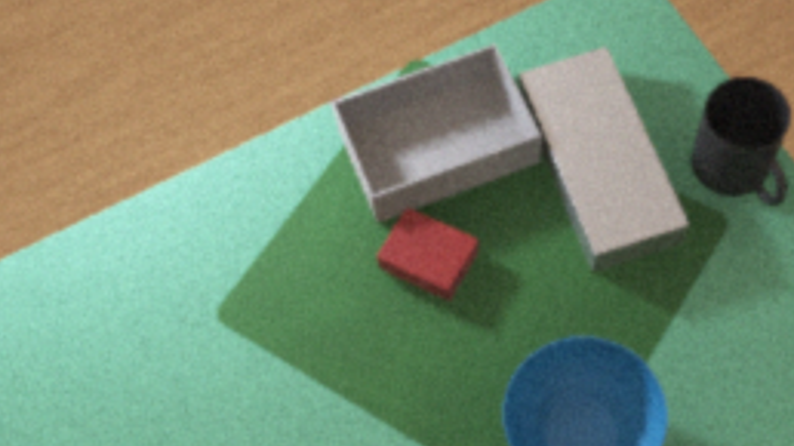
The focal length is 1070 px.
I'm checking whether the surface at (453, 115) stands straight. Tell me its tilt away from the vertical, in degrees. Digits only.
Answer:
90
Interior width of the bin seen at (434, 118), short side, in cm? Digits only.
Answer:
11.3
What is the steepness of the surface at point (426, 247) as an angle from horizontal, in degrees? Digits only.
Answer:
0
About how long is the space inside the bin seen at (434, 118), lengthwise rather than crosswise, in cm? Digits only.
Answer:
17.2
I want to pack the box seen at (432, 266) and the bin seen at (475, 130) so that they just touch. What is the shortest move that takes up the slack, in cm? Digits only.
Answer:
0.9
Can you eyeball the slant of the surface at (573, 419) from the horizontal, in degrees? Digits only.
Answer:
1
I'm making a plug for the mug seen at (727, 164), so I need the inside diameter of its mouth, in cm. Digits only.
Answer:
7.9
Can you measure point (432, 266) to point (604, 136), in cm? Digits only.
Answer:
21.4
